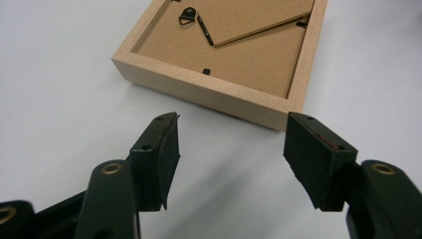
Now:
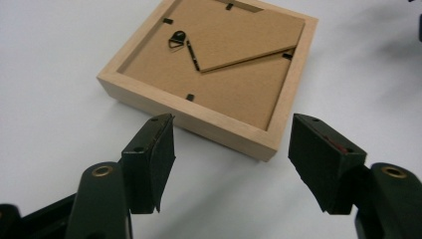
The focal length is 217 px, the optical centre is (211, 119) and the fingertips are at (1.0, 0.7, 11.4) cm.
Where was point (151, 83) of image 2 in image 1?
[166, 61]
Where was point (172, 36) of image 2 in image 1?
[182, 13]
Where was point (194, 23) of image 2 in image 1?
out of view
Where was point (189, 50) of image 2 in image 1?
[201, 26]
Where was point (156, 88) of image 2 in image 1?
[172, 64]
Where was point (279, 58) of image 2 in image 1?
[293, 27]
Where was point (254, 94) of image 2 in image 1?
[270, 64]
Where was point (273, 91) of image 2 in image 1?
[289, 60]
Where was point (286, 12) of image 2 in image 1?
out of view
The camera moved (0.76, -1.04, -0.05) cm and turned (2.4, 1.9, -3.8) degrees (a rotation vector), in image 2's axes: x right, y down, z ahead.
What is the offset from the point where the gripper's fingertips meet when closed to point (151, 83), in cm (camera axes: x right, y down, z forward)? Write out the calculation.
Match in image 1: (166, 61)
Lens distortion: small
Without the rotation = (166, 61) rotated by (-2.4, -1.9, 3.8) degrees = (163, 67)
Disparity in y = 67 - 83 = -16 px
Pixels from centre = 67 - 119 = -52 px
Depth = (focal length * move down - pixels from centre * move ahead) / disparity = (217 * (-1.04) - (-52) * (-0.05)) / (-16) = (-225.68 - 2.6) / (-16) = -228.28 / (-16) = 14.3 cm
Right of the camera = (x - centre x) * depth / focal length = (151 - 211) * 14.3 / 217 = -4.0 cm
Down from the camera = (y - centre y) * depth / focal length = (83 - 119) * 14.3 / 217 = -2.4 cm
From the fingertips = (right, down, depth) - fingertips = (-4.0, -2.4, 14.3) - (1.0, 0.7, 11.4) = (-5.0, -3.1, 2.9) cm
Between the fingers? no
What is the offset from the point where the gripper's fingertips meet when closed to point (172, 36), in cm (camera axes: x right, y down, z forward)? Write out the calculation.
Match in image 1: (182, 13)
Lens distortion: small
Without the rotation = (182, 13) rotated by (-2.4, -1.9, 3.8) degrees = (182, 22)
Disparity in y = 22 - 36 = -14 px
Pixels from centre = 22 - 119 = -97 px
Depth = (focal length * move down - pixels from centre * move ahead) / disparity = (217 * (-1.04) - (-97) * (-0.05)) / (-14) = (-225.68 - 4.85) / (-14) = -230.53 / (-14) = 16.5 cm
Right of the camera = (x - centre x) * depth / focal length = (172 - 211) * 16.5 / 217 = -3.0 cm
Down from the camera = (y - centre y) * depth / focal length = (36 - 119) * 16.5 / 217 = -6.3 cm
From the fingertips = (right, down, depth) - fingertips = (-3.0, -6.3, 16.5) - (1.0, 0.7, 11.4) = (-4.0, -7.0, 5.1) cm
Between the fingers? no
